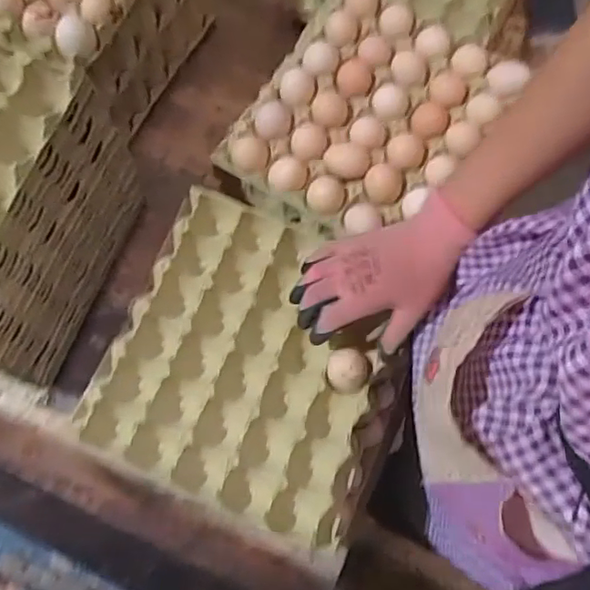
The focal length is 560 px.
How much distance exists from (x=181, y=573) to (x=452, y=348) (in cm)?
43.9

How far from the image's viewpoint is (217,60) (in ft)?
2.871

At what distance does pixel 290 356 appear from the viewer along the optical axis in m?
0.597

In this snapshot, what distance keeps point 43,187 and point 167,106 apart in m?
0.344

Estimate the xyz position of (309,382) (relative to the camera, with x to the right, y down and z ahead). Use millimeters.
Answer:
(14, 89, 571)

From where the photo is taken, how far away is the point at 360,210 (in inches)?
24.84

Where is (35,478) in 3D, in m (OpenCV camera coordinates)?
(-0.325, 0.230, 0.707)

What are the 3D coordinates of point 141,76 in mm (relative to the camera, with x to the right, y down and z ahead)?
(-210, -300, 771)

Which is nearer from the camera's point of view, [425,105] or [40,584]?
[40,584]

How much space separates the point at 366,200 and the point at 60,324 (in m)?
0.385

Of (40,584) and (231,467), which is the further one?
(231,467)

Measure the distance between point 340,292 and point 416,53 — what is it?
354 mm

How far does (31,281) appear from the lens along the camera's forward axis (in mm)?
567

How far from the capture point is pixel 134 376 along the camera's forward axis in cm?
57.7

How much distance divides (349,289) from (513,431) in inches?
7.81

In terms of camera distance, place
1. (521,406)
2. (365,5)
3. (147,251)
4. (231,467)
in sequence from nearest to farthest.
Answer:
(521,406)
(231,467)
(365,5)
(147,251)

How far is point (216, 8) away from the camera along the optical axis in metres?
0.858

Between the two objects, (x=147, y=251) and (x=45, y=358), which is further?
(x=147, y=251)

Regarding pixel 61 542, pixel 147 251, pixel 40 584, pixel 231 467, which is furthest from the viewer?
pixel 147 251

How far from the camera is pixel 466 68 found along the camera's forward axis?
671mm

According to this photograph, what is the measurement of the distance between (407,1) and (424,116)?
0.860ft

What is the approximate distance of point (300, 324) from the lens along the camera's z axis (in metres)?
0.577

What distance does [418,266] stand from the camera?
47.6cm
